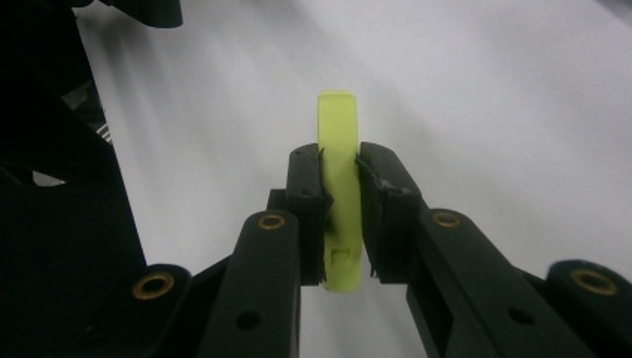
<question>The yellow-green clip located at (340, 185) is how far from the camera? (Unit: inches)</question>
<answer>3.7 inches.</answer>
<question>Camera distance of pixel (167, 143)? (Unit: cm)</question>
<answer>18.6 centimetres.</answer>
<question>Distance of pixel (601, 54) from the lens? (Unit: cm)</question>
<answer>12.1 centimetres.</answer>
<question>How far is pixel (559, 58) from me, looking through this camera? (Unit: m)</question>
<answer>0.126 metres.</answer>
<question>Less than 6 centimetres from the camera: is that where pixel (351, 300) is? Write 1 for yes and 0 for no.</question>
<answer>0</answer>
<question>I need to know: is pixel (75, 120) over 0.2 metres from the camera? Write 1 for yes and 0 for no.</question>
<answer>1</answer>
